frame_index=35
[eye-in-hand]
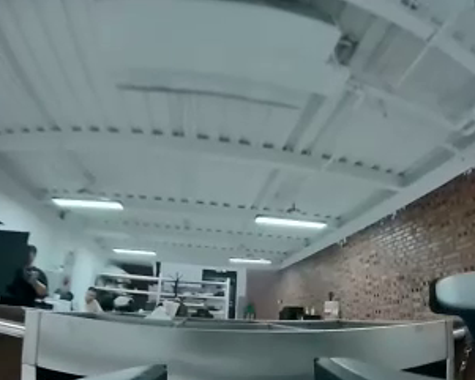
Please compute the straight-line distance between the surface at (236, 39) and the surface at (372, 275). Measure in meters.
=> 3.59 m
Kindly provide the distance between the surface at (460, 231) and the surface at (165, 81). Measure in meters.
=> 3.23 m
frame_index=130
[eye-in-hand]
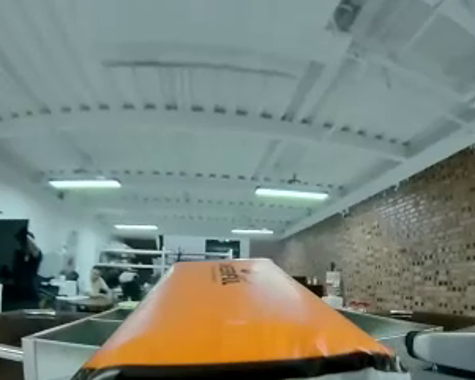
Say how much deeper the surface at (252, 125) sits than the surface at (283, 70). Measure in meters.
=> 0.96 m
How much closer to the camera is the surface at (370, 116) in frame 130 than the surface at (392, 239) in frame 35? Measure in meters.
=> 0.56 m
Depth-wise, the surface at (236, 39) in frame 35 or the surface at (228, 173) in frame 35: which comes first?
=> the surface at (236, 39) in frame 35
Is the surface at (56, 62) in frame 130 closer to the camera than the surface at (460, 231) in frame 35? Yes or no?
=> yes
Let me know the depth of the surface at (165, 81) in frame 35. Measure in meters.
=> 1.72 m
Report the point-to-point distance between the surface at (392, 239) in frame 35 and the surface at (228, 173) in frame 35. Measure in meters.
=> 2.57 m
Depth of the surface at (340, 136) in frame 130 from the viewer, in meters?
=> 2.82 m
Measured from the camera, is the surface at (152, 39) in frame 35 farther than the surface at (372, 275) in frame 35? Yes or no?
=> no
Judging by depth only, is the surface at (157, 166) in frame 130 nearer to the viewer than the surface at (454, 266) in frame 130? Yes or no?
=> no
